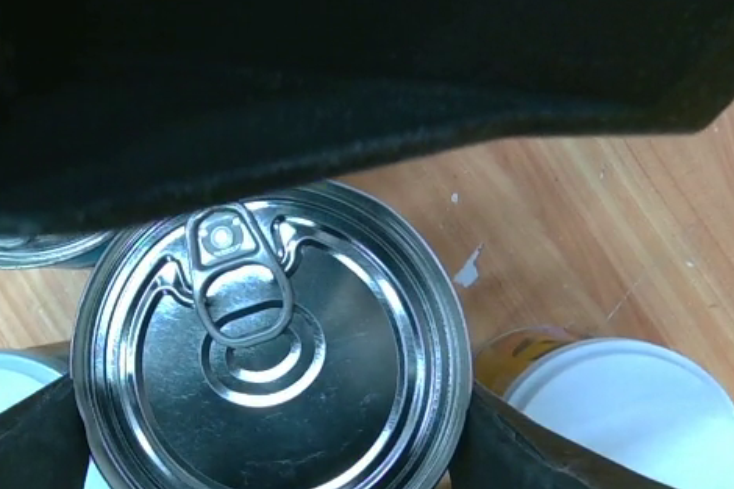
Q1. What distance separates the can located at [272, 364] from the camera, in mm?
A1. 128

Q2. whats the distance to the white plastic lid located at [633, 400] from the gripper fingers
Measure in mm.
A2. 94

